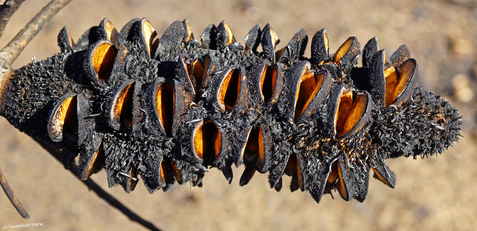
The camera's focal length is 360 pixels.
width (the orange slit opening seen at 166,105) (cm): 0.6
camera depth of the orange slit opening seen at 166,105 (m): 0.123
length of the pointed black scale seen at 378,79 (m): 0.018
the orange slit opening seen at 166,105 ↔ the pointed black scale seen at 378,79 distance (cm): 7.1
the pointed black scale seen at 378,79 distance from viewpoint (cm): 11.9
